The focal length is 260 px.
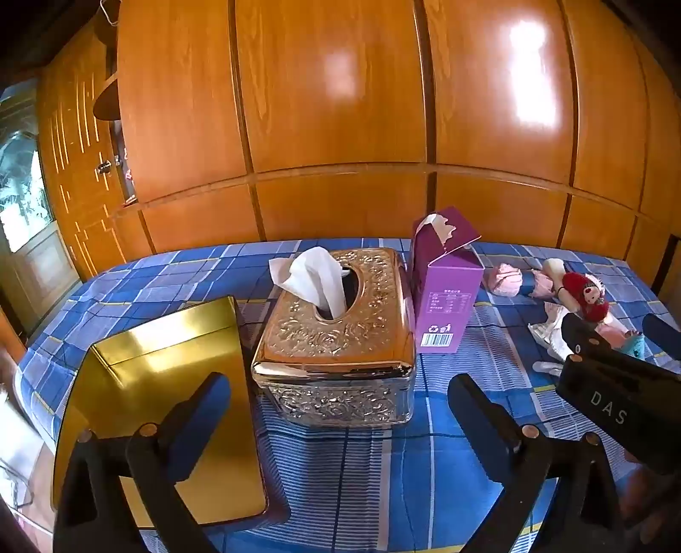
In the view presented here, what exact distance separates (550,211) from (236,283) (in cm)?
72.8

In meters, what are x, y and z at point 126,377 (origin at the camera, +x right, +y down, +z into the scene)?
(-0.315, 0.120, 0.281)

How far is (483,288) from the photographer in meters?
0.379

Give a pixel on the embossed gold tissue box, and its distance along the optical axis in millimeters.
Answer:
[336,336], 179 millimeters

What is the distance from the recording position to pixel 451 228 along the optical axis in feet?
0.769

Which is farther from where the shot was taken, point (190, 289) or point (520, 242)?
point (520, 242)

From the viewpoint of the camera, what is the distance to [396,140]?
439 mm

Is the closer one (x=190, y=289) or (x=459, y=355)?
(x=459, y=355)

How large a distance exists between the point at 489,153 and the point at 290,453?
1.998 feet

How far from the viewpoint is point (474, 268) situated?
21.8 cm

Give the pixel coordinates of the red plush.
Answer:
[585, 296]

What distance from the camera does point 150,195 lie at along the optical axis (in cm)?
53.8

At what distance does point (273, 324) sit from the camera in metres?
0.204

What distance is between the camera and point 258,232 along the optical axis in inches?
23.18

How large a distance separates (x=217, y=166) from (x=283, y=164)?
0.160m

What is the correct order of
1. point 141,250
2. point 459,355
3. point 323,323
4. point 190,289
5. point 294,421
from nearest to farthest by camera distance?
point 323,323 < point 294,421 < point 459,355 < point 190,289 < point 141,250

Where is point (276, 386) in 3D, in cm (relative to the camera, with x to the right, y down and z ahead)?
(-4.4, 6.5, 17.8)

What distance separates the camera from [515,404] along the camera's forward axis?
0.214m

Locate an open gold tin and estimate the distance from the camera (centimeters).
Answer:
[170,382], 27.7 centimeters

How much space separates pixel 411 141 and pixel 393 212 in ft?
0.522

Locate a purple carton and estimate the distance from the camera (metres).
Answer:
(444, 294), 0.237 metres
